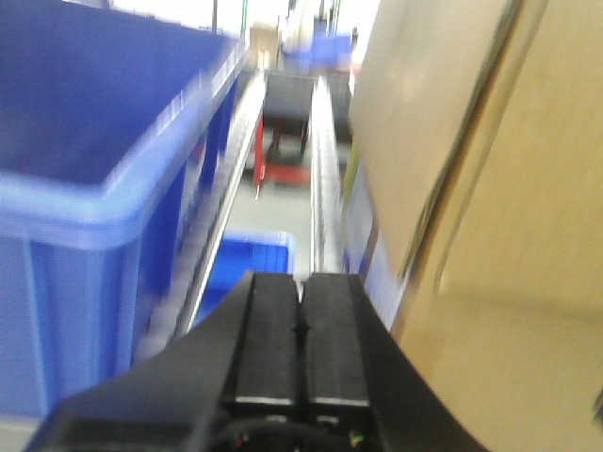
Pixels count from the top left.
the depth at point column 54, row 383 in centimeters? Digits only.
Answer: 27.5
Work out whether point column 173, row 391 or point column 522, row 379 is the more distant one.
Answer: point column 522, row 379
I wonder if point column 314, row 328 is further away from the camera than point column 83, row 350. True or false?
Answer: false
